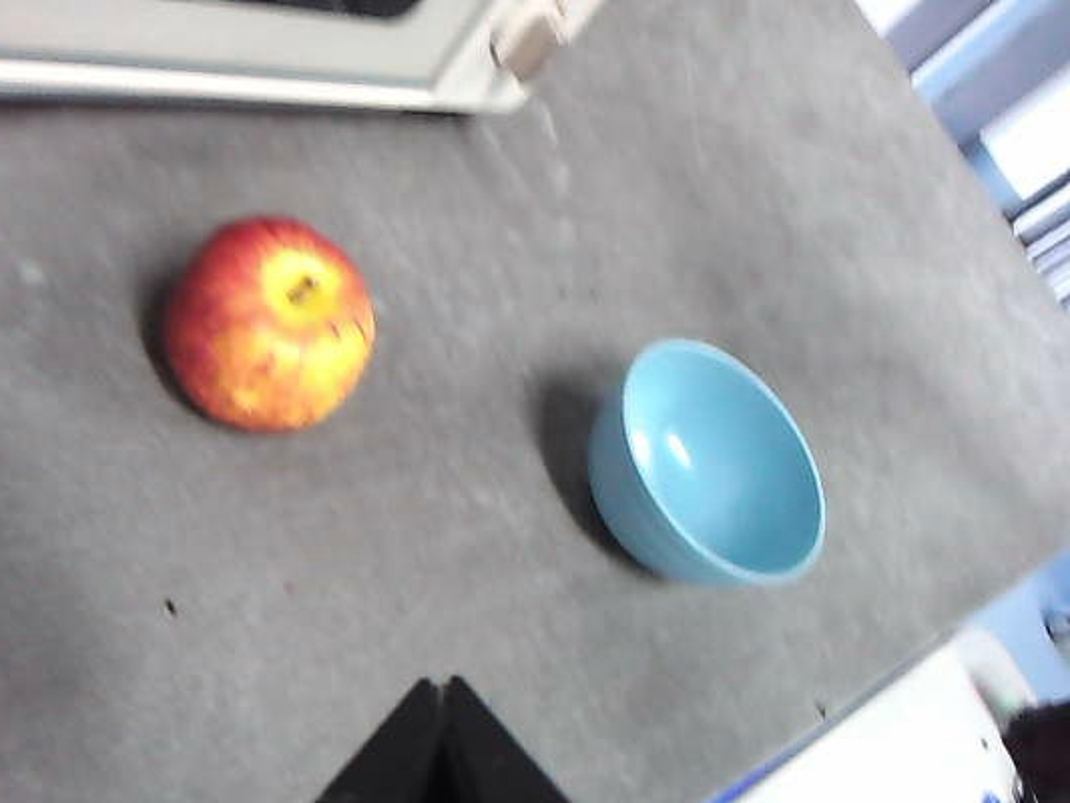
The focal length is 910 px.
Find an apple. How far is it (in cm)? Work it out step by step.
Location: (270, 320)
Endpoints: (211, 417), (329, 240)
Span in the image = sqrt((329 - 211)^2 + (417 - 240)^2) = 213 px
Physical span ≈ 7.8 cm
Distance = focal length * physical span / span in the image = 910 * 7.8 / 213 = 33.3 cm
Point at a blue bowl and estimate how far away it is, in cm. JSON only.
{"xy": [701, 470], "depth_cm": 47.8}
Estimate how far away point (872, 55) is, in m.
0.914
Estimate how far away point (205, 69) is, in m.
0.385
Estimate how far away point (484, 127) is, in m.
0.527
